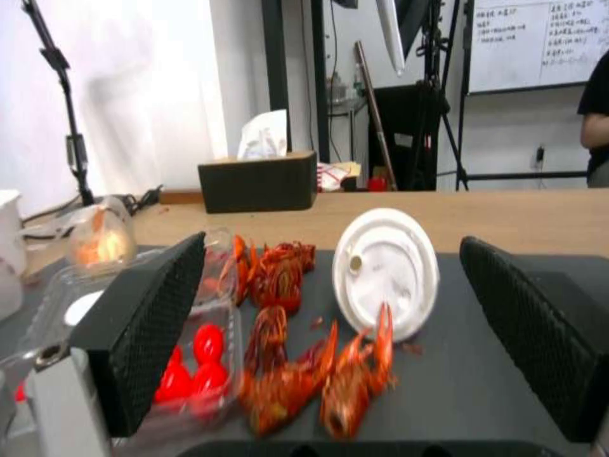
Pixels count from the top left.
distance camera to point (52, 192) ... 0.936 metres
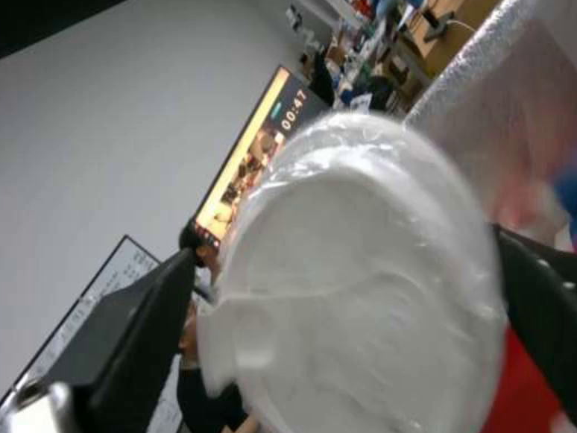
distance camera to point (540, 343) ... 0.091 metres
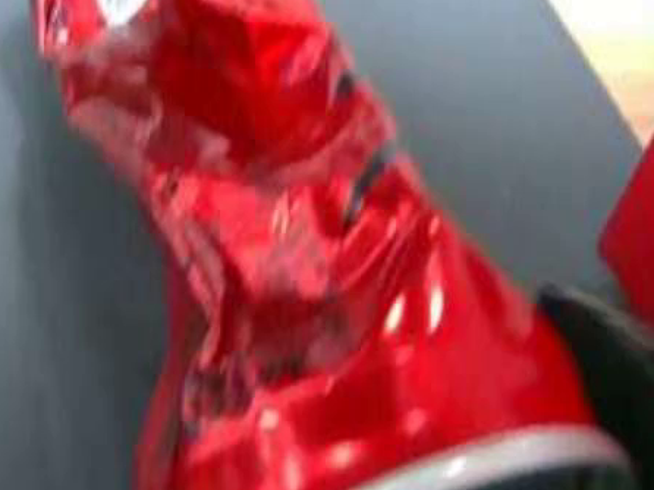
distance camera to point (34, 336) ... 0.125 metres
